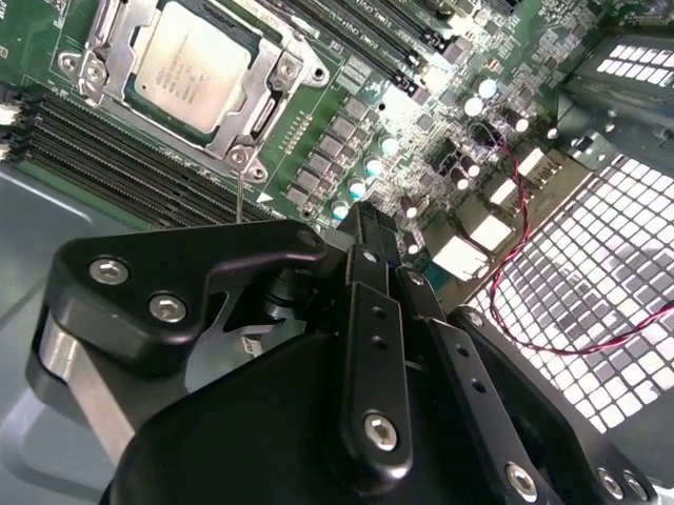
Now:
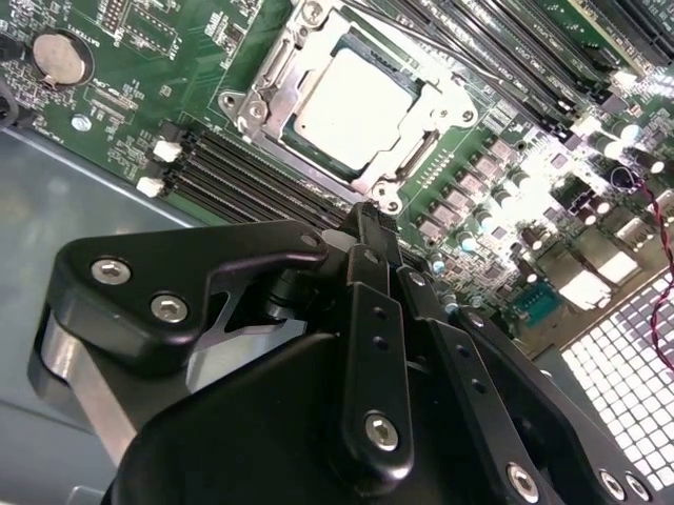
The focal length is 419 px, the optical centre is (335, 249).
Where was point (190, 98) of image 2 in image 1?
[29, 60]
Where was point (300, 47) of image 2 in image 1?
[126, 1]
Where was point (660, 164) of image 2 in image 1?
[525, 122]
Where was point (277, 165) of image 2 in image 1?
[132, 132]
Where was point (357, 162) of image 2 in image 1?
[207, 125]
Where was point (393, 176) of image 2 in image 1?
[250, 140]
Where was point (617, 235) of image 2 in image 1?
[492, 200]
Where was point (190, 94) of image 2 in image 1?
[28, 55]
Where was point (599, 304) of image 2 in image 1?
[478, 274]
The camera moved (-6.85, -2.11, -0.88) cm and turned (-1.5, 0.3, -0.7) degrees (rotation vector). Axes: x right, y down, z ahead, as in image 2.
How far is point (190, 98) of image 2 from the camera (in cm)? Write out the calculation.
Same point in image 1: (29, 60)
Lens distortion: small
Without the rotation = (29, 60) rotated by (1.5, -0.3, 0.7) degrees = (24, 42)
Parallax in x = 24 − 190 = -166 px
Pixels from centre = 24 − 335 = -311 px
Depth = (focal length × move right − pixels from centre × move ahead) / parallax = (419 × (-6.85) − (-311) × (-0.88)) / (-166) = (-2870.15 − 273.68) / (-166) = -3143.83 / (-166) = 18.9 cm
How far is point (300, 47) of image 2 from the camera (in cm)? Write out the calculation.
Same point in image 1: (126, 1)
Lens distortion: small
Without the rotation = (126, 1) rotated by (1.5, -0.3, 0.7) degrees = (123, -17)
Parallax in x = 123 − 300 = -177 px
Pixels from centre = 123 − 335 = -212 px
Depth = (focal length × move right − pixels from centre × move ahead) / parallax = (419 × (-6.85) − (-212) × (-0.88)) / (-177) = (-2870.15 − 186.56) / (-177) = -3056.71 / (-177) = 17.3 cm
